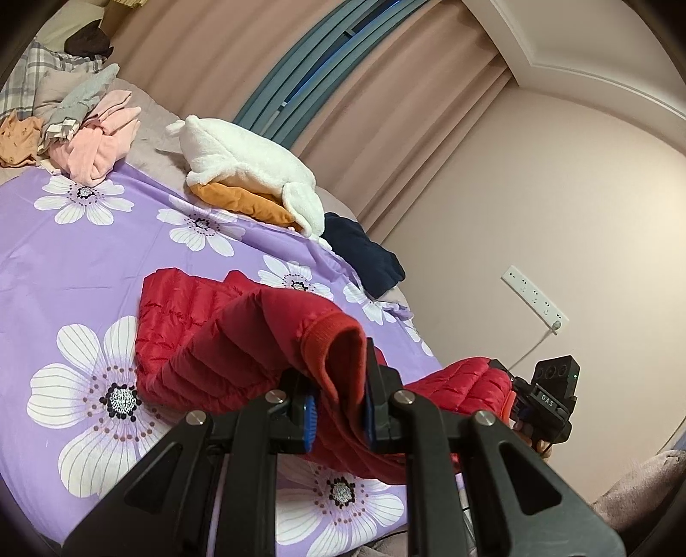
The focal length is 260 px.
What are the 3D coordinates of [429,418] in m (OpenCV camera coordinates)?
(0.025, 0.041, 0.069)

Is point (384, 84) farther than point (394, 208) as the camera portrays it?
No

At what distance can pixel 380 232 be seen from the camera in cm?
185.2

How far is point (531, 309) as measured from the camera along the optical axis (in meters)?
1.017

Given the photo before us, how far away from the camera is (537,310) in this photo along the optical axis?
986 mm

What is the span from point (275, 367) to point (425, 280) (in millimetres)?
1518

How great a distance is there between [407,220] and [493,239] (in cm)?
67.6

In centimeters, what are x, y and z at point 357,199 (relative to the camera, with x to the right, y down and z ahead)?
(8.5, -52.5, 164.3)

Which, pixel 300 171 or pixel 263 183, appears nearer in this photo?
pixel 263 183

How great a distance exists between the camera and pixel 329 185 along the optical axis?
1528mm

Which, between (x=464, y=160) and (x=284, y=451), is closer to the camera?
(x=284, y=451)

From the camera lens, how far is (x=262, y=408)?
0.073m

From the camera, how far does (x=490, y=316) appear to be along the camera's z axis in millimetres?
1165

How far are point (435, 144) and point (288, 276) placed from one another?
1469 mm

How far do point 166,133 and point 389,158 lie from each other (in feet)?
4.400

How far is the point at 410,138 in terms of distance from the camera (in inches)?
58.68

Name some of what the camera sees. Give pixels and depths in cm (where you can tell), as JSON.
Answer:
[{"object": "orange garment", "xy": [246, 203], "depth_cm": 64.4}, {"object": "wall socket", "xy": [536, 296], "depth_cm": 101.2}, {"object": "purple flowered bedspread", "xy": [64, 240]}, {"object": "navy garment", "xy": [360, 257], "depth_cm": 86.9}, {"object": "red quilted puffer jacket", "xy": [201, 343]}]

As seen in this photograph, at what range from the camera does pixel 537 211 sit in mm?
1110
